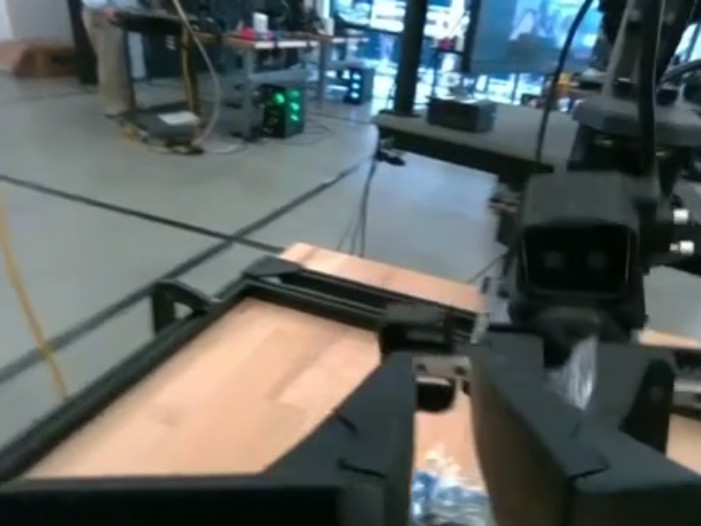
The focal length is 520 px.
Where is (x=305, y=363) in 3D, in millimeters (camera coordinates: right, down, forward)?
(-46, 104, 543)

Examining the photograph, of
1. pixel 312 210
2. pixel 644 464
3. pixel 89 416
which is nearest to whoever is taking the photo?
pixel 644 464

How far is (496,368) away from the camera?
93 mm

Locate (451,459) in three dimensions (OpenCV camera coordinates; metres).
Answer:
(0.087, 0.169, 0.436)

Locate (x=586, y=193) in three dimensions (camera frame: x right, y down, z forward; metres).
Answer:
(0.099, -0.029, 0.211)

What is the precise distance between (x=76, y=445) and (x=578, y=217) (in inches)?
16.25

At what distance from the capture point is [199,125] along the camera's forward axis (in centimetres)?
449.9

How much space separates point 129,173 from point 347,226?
1.60 metres

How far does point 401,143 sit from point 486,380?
1015mm

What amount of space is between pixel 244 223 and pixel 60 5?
419.4 cm

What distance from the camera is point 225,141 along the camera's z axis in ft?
14.85

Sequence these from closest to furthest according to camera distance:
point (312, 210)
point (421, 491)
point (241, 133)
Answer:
point (421, 491) < point (312, 210) < point (241, 133)

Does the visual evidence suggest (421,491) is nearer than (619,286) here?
No

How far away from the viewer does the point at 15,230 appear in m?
2.68

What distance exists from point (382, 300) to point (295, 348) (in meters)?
0.13

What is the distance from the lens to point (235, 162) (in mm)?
3998

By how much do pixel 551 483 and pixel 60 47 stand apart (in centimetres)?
669.5

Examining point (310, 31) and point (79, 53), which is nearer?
point (310, 31)

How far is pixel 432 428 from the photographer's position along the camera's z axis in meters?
0.47

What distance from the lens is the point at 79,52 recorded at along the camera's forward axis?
5529 millimetres

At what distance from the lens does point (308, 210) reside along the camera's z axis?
3208 millimetres

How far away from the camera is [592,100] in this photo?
0.26 meters
